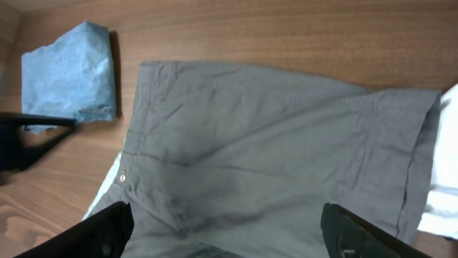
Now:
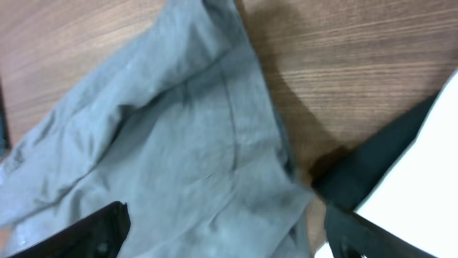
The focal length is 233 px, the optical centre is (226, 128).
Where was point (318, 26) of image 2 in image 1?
[378, 75]
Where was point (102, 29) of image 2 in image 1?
[237, 50]
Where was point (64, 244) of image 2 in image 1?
on the gripper
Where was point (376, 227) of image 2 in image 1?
on the gripper
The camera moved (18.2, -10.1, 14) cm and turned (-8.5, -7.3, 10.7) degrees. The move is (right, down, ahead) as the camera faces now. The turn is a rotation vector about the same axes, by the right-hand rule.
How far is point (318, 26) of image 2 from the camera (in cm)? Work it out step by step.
Same point in image 1: (378, 75)
Lens distortion: small
Without the rotation = (378, 75) rotated by (8.5, 7.3, -10.7) degrees = (417, -6)
Disparity in x = 417 - 318 = 99 px
Pixels from centre = 417 - 226 = 191 px
Depth = (focal length × move right - pixels from centre × move ahead) / disparity = (233 × 18.2 - 191 × 14) / 99 = (4240.6 - 2674) / 99 = 1566.6 / 99 = 15.8 cm
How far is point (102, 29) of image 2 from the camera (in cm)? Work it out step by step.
Same point in image 1: (237, 50)
Lens distortion: small
Without the rotation = (237, 50) rotated by (8.5, 7.3, -10.7) degrees = (249, 5)
Disparity in x = 249 - 102 = 147 px
Pixels from centre = 249 - 226 = 23 px
Depth = (focal length × move right - pixels from centre × move ahead) / disparity = (233 × 18.2 - 23 × 14) / 147 = (4240.6 - 322) / 147 = 3918.6 / 147 = 26.7 cm
